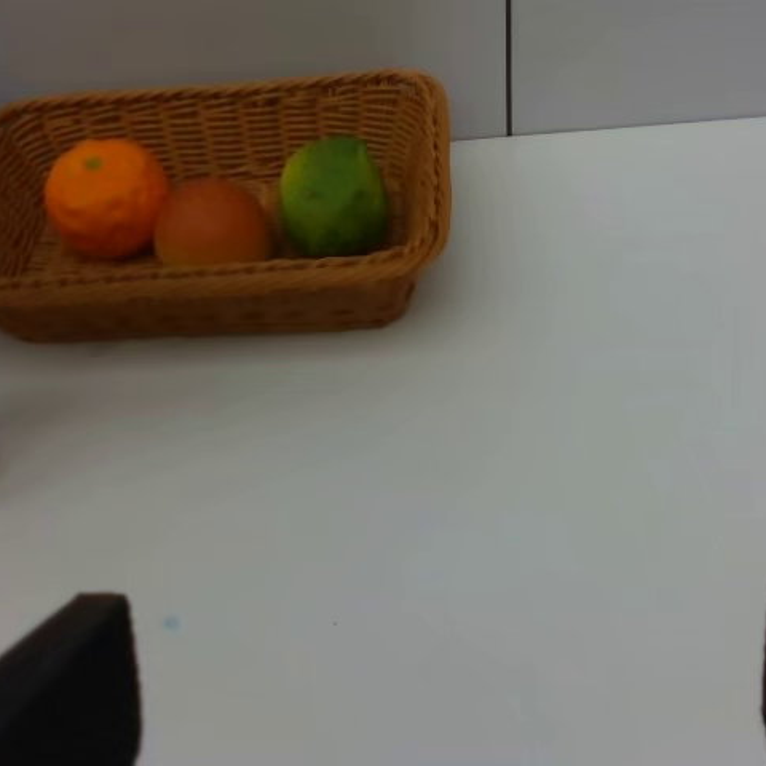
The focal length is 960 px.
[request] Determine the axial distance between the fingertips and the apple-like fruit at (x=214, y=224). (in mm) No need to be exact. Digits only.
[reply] 430
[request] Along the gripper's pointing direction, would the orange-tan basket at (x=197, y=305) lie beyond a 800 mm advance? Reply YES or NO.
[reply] NO
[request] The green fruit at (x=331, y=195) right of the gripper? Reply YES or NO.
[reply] NO
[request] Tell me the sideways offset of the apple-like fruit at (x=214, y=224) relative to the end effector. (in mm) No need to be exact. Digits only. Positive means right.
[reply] -115
